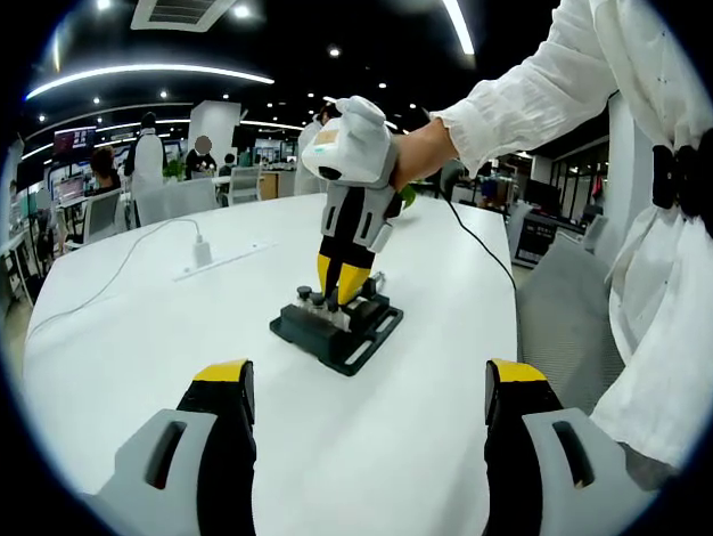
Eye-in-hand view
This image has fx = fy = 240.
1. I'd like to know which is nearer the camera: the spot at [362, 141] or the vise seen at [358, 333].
The spot at [362, 141]
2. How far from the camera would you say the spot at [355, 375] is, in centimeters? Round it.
About 25 cm
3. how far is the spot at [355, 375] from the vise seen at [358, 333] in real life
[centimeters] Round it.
About 6 cm
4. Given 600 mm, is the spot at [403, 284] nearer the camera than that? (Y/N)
Y
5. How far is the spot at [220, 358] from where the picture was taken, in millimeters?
About 241 mm
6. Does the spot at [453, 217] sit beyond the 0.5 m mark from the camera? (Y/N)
Y
